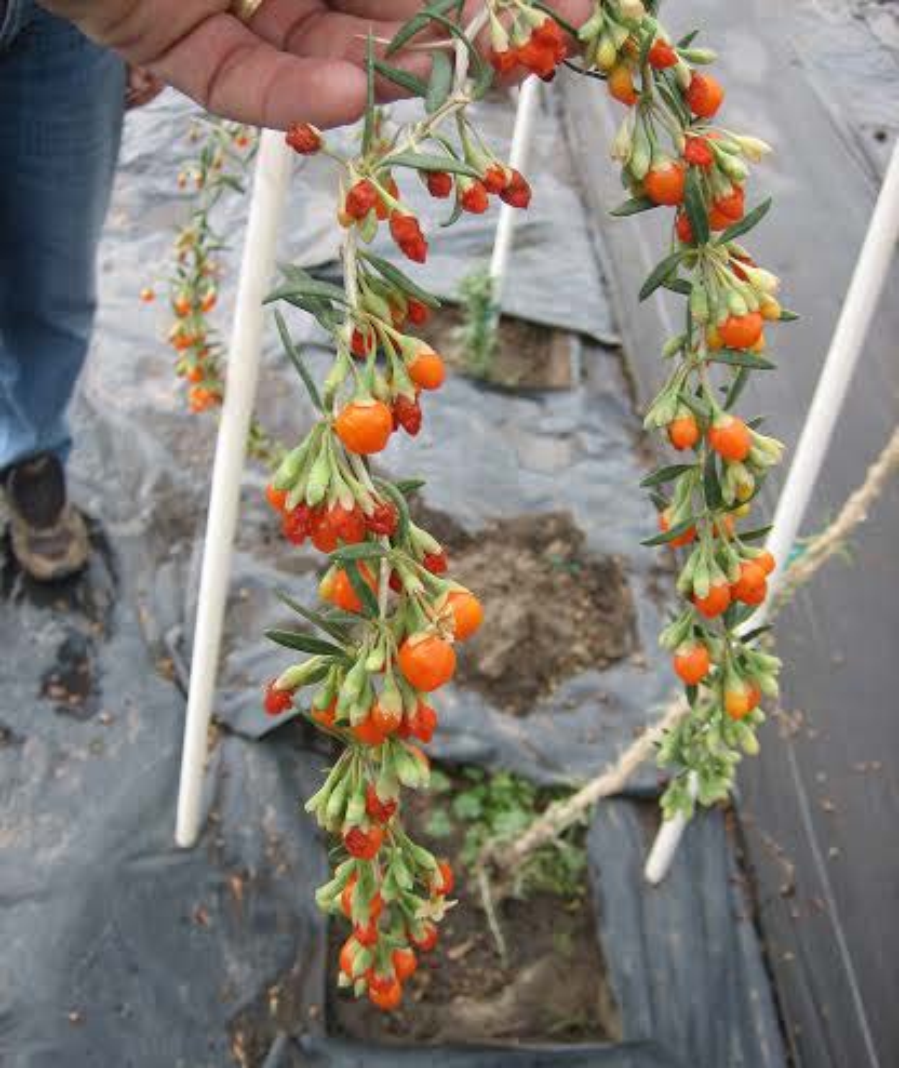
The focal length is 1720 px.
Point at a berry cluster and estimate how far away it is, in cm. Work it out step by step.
Location: (202, 258)
Edge pixels: (191, 409), (217, 119)
Apparent size = sqrt((217 - 191)**2 + (409 - 119)**2) = 291 px
Physical size ~ 37.7 cm
Distance = focal length * physical size / apparent size = 1720 * 37.7 / 291 = 222.8 cm
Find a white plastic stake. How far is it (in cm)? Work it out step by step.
Location: (227, 468)
Edge pixels: (182, 844), (273, 130)
Apparent size = sqrt((273 - 182)**2 + (844 - 130)**2) = 720 px
Physical size ~ 69.6 cm
Distance = focal length * physical size / apparent size = 1720 * 69.6 / 720 = 166.3 cm
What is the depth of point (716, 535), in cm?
138.8
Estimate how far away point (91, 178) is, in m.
2.121
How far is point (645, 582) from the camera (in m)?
2.546
